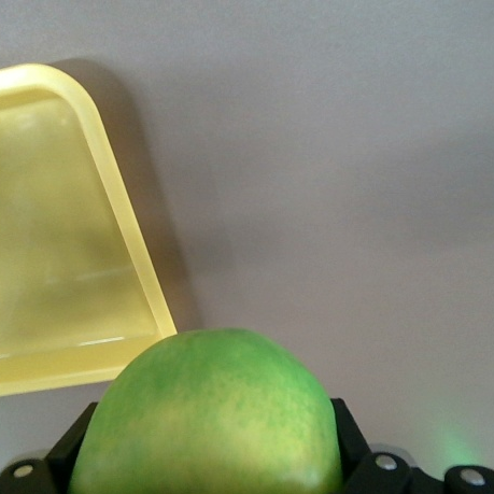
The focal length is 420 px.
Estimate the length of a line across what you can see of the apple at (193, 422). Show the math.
Actual size ≈ 6.9 cm
Endpoints: (90, 422), (334, 422)
Size in the image = 334 − 90 = 244 px
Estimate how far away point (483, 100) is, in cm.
28.7
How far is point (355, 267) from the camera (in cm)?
35.6
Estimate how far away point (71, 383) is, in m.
0.388
